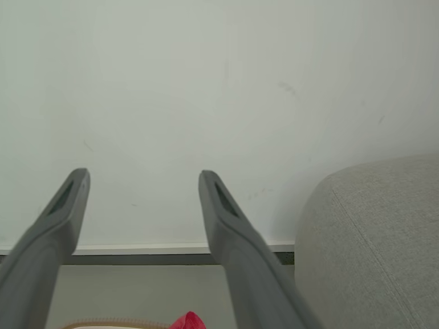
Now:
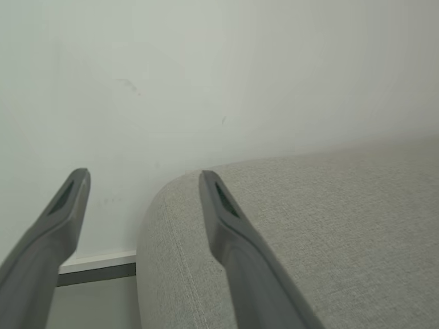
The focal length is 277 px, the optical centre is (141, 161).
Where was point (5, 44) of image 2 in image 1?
[185, 67]
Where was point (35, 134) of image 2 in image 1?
[203, 135]
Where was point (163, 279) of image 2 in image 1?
[342, 251]
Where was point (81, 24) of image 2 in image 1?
[246, 42]
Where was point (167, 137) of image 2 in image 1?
[323, 132]
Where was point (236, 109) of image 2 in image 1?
[401, 100]
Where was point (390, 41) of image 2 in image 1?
out of view
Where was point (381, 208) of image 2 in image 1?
out of view
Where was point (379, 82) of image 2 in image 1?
out of view
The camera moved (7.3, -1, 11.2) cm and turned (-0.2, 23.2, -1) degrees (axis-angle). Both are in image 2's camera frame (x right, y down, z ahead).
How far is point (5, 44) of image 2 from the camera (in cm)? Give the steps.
In image 1: (185, 67)
Lens distortion: small
With the camera's turn undone = (185, 67) rotated by (0.2, -23.2, 1) degrees = (73, 64)
Shift in x = 73 − 5 = 68 px
Pixels from centre = 73 − 141 = -68 px
Depth = (focal length × move right − pixels from centre × move ahead) / shift = (277 × 7.3 − (-68) × 11.2) / 68 = (2022.1 − (-761.6)) / 68 = 2783.7 / 68 = 40.9 cm
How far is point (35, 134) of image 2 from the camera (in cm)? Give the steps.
In image 1: (203, 135)
Lens distortion: small
With the camera's turn undone = (203, 135) rotated by (0.2, -23.2, 1) degrees = (90, 134)
Shift in x = 90 − 35 = 55 px
Pixels from centre = 90 − 141 = -51 px
Depth = (focal length × move right − pixels from centre × move ahead) / shift = (277 × 7.3 − (-51) × 11.2) / 55 = (2022.1 − (-571.2)) / 55 = 2593.3 / 55 = 47.2 cm
